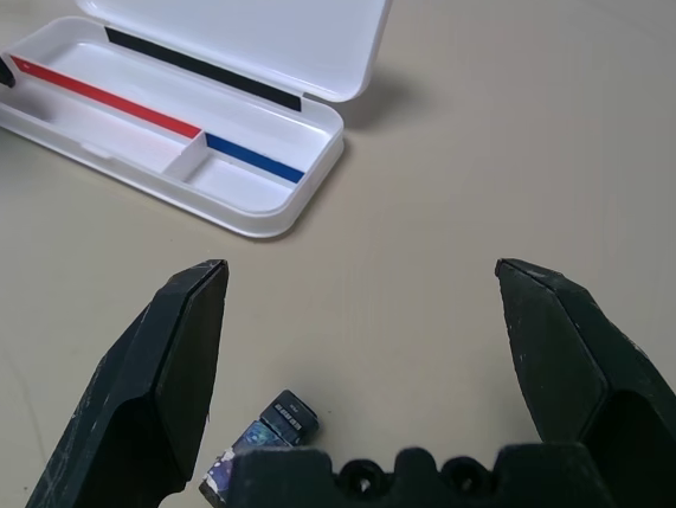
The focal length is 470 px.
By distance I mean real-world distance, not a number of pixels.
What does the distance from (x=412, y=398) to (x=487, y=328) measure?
0.151 feet

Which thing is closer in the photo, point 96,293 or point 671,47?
point 96,293

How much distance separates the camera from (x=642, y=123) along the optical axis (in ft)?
0.938

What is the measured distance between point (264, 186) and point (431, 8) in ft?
0.702

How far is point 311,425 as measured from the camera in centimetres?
16.1

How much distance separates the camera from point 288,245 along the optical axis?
21.5 cm

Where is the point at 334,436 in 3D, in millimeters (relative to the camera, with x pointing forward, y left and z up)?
(169, 1, -66)

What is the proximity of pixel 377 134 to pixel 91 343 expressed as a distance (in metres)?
0.177

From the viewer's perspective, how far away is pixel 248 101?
269 mm

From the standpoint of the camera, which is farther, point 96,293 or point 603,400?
point 96,293

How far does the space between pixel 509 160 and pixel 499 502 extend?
231 millimetres

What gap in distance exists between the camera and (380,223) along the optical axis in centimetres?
22.6

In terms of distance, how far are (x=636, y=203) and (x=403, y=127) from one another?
12.9 cm

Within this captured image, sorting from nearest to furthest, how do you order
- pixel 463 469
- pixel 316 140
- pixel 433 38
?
pixel 463 469, pixel 316 140, pixel 433 38

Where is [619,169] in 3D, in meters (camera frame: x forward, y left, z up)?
(0.260, -0.156, 0.047)

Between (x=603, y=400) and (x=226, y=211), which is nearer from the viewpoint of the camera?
(x=603, y=400)

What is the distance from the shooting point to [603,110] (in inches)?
11.42

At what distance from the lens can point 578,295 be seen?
0.094 metres

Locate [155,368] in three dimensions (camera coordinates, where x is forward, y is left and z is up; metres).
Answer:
(0.077, 0.030, -0.019)

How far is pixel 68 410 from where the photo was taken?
163 mm

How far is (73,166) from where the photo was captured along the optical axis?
0.742ft

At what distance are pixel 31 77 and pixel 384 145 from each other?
20.8 cm

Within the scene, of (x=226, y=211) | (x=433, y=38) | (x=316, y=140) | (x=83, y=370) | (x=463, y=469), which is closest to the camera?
(x=463, y=469)
